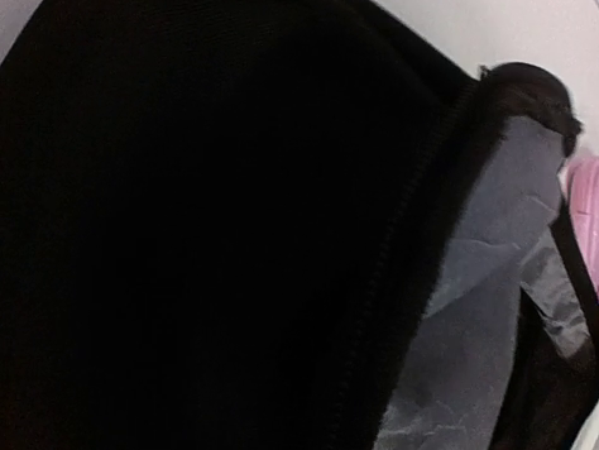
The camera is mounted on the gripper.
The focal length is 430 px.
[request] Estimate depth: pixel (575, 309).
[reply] ~0.286 metres
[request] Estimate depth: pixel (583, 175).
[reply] ~0.383 metres
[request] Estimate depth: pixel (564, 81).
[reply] ~0.370 metres
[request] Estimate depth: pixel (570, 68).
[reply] ~0.377 metres
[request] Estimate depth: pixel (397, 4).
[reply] ~0.250 metres
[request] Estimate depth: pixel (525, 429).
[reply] ~0.313 metres
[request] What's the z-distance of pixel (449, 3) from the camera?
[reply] ~0.273 metres
